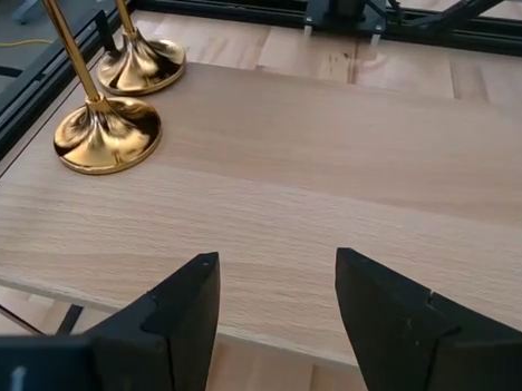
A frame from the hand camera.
To have my jaws aim straight at the gold holder at [108, 135], which way in my camera view: up or down?
(A) down
(B) up

B

If I wanted my jaws lined up with the gold holder at [108, 135], how far would I slide sideways?
(A) left 9 cm
(B) right 9 cm

A

How far forward, along the gripper's axis, is the gold holder at [108, 135] from the tips of the jaws?
(A) 12 cm
(B) 6 cm

A

